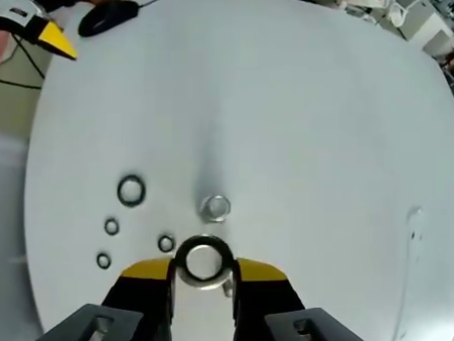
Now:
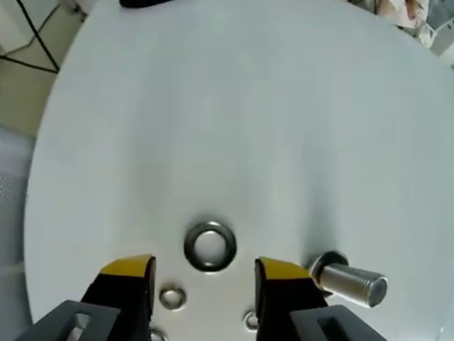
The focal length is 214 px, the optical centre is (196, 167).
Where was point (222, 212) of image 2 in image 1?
[143, 168]
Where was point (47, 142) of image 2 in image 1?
[39, 140]
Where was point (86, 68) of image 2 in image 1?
[61, 86]
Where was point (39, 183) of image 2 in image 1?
[36, 166]
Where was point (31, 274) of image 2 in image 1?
[31, 231]
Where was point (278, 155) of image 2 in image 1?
[180, 129]
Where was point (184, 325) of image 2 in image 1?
[126, 248]
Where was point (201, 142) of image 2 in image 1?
[131, 127]
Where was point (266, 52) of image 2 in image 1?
[180, 58]
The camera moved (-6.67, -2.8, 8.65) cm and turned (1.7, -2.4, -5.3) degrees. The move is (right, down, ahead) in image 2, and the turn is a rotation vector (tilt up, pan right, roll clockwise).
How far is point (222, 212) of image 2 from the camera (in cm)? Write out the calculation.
In image 1: (143, 168)
Lens distortion: small
With the camera's turn undone = (143, 168) rotated by (-1.7, 2.4, 5.3) degrees = (152, 170)
Shift in x = 152 - 222 = -70 px
Pixels from centre = 152 - 196 = -44 px
Depth = (focal length × move right - pixels from centre × move ahead) / shift = (214 × (-6.67) - (-44) × 8.65) / (-70) = (-1427.38 - (-380.6)) / (-70) = -1046.78 / (-70) = 15.0 cm
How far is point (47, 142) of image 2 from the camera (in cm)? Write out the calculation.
In image 1: (39, 140)
Lens distortion: too large to triangulate
Depth ≈ 16.8 cm
